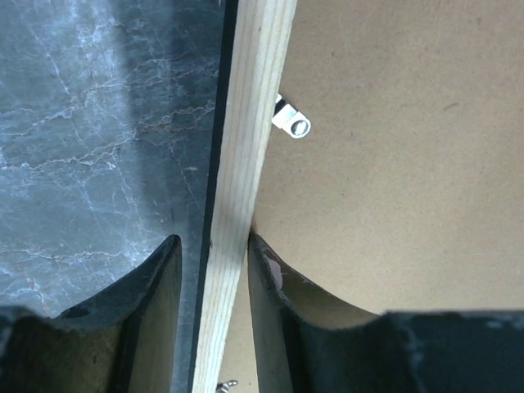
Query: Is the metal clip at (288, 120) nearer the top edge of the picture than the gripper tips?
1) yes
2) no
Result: 1
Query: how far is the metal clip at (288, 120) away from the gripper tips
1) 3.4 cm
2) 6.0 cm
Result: 2
